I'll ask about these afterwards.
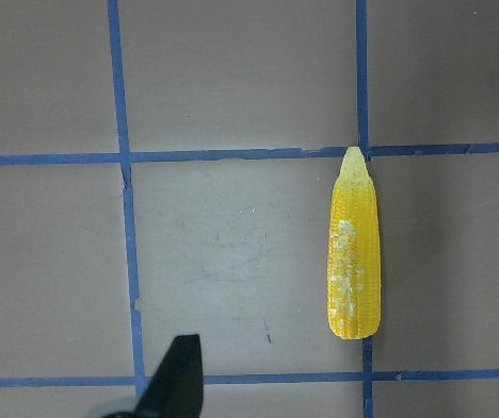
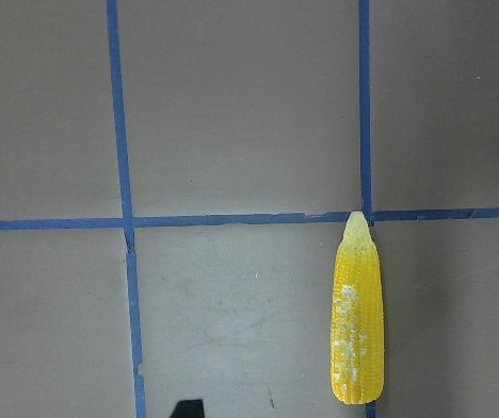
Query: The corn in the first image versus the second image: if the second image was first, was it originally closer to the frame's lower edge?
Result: yes
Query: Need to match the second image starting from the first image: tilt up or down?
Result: up
